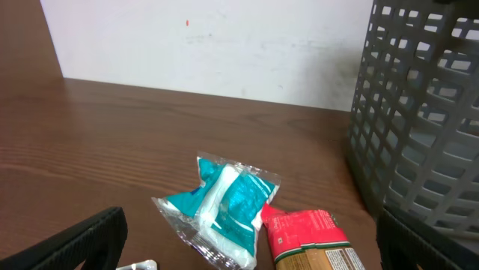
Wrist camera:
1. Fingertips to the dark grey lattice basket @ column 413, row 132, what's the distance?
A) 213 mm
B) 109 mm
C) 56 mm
A)
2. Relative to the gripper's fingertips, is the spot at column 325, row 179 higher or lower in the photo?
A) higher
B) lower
A)
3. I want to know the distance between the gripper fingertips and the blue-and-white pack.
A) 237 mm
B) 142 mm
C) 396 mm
B)
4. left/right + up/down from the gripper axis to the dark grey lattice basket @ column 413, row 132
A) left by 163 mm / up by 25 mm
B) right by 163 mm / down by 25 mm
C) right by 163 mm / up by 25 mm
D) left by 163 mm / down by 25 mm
B)
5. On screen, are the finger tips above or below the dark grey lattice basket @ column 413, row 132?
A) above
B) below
B)
